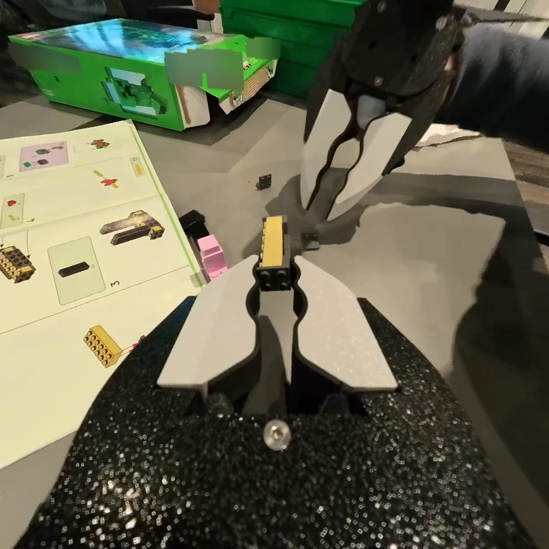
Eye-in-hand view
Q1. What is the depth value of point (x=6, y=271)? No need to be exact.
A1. 0.18 m

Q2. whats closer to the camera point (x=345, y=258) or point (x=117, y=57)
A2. point (x=345, y=258)

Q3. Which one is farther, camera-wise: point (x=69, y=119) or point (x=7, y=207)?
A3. point (x=69, y=119)

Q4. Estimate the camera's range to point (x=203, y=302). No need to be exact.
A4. 0.09 m

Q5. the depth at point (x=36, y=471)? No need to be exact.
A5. 0.12 m

